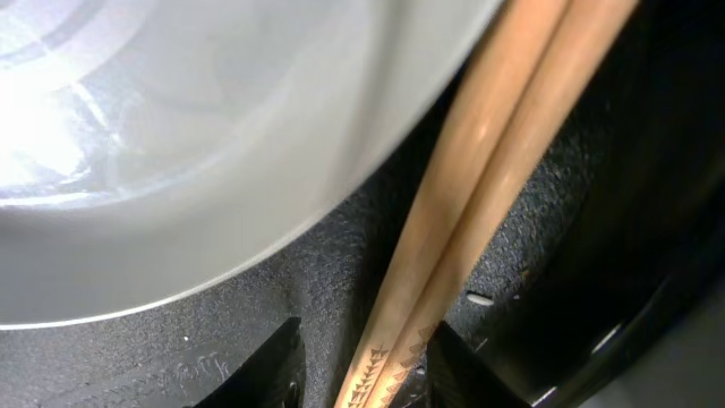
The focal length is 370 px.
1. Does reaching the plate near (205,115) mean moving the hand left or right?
left
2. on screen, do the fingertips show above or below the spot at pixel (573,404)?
above
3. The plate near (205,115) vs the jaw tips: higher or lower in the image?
higher
